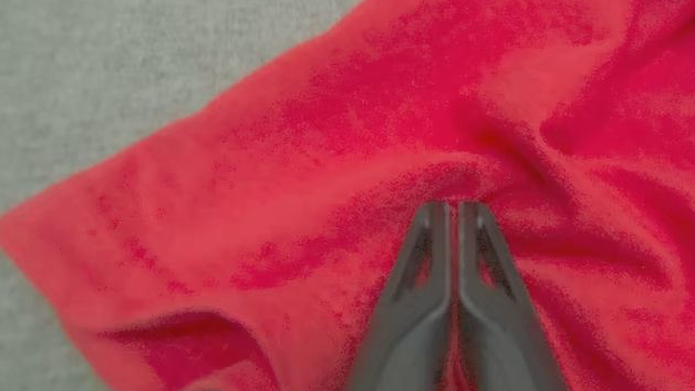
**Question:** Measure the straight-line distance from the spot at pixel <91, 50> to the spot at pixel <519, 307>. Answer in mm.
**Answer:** Roughly 121 millimetres.

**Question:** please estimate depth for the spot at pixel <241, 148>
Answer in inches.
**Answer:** It's roughly 4.5 inches from the lens.

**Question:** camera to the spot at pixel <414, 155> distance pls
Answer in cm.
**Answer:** Looks like 10.7 centimetres.

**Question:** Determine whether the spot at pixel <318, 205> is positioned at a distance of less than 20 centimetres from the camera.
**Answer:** Yes.

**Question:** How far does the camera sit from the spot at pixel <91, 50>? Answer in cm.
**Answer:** About 14.5 centimetres.

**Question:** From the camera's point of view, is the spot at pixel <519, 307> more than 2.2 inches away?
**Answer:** Yes.

